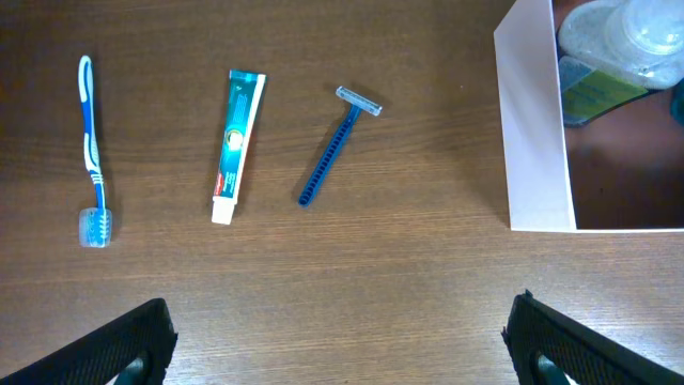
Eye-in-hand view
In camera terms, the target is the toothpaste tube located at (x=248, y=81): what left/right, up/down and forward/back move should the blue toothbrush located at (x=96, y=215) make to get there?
5.4 inches to the right / 5.0 inches up / 0.5 inches forward.

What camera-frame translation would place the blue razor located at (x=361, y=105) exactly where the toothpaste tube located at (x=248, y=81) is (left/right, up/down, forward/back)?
4.2 inches to the left / 1.0 inches up / 0.5 inches forward.

